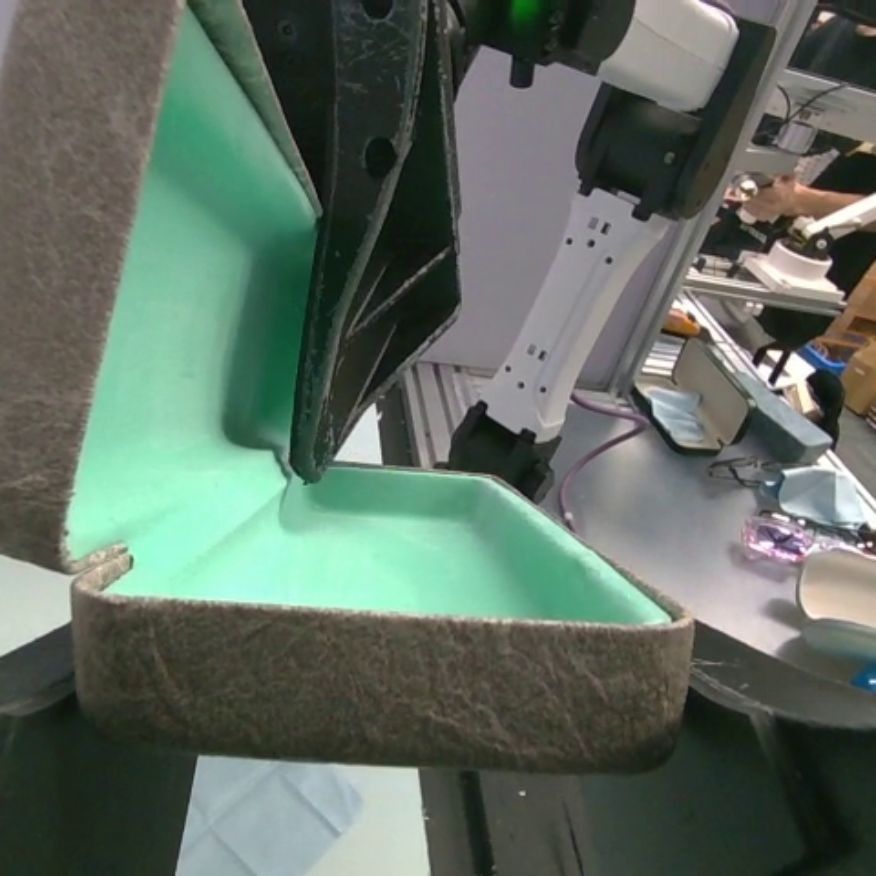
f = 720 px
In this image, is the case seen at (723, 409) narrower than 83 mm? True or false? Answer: false
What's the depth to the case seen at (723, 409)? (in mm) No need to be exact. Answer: 897
